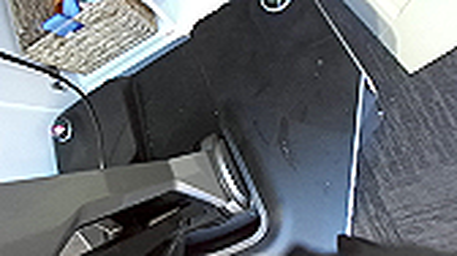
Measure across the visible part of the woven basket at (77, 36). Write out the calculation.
Real size ≈ 34.2 cm
Opposite edges: (20, 36), (148, 36)
Size in the image = 148 − 20 = 128 px
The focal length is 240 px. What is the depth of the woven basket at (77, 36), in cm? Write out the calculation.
Depth = focal length × real size / size in the image = 240 × 34.2 / 128 = 64.1 cm
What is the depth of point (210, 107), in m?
0.48
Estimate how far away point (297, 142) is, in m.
0.38
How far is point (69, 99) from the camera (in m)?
0.72
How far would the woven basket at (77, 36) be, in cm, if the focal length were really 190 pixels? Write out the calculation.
Depth = focal length × real size / size in the image = 190 × 34.2 / 128 = 50.8 cm
